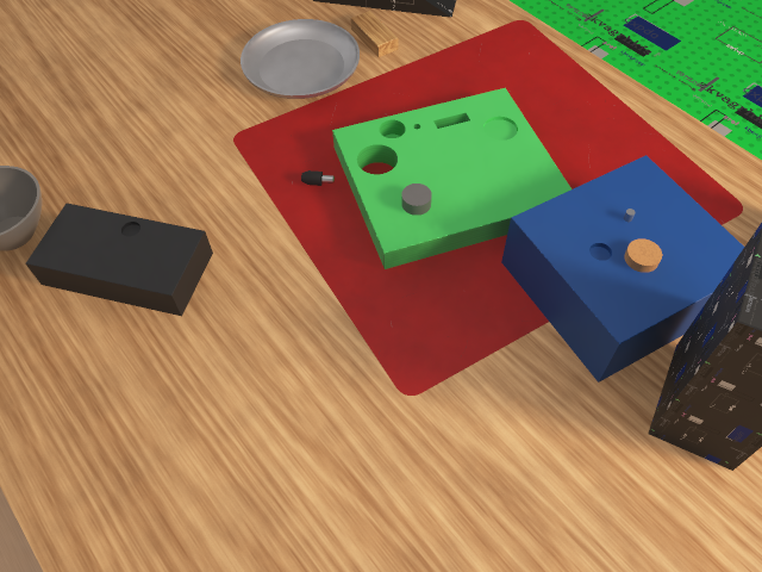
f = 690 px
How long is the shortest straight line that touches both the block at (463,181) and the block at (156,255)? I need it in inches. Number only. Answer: 6.2
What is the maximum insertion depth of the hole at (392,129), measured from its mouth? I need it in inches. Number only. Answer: 0.8
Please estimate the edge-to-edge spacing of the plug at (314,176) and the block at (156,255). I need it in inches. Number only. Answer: 4.9
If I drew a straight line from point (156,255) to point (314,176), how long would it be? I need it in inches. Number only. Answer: 7.3
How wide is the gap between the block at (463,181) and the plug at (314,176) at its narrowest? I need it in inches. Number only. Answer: 0.5
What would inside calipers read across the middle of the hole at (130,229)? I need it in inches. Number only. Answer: 0.7
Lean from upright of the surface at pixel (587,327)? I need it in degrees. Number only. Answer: 0
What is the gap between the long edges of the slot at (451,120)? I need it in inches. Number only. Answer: 0.5
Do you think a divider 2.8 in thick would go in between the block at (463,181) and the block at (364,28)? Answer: yes
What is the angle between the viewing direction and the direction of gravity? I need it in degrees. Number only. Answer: 34
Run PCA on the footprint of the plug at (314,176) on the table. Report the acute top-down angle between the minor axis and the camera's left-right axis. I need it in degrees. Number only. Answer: 81
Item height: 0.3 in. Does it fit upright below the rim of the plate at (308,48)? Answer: yes
